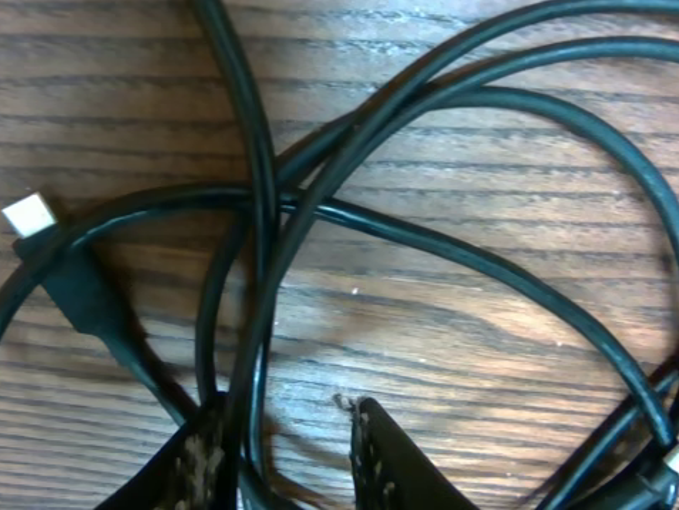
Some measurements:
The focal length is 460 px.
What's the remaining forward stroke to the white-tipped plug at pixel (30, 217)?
The white-tipped plug at pixel (30, 217): 13 mm.

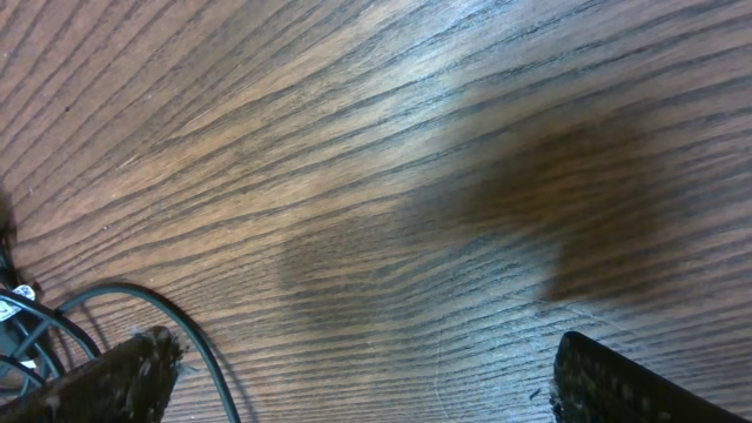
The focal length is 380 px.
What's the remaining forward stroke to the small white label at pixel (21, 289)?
The small white label at pixel (21, 289): 92 mm.

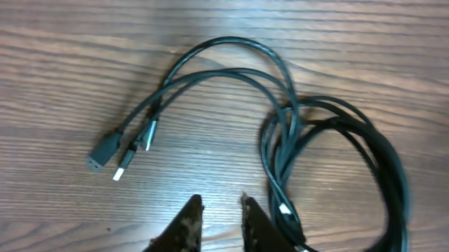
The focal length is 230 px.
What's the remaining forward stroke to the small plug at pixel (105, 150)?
The small plug at pixel (105, 150): 81 mm.

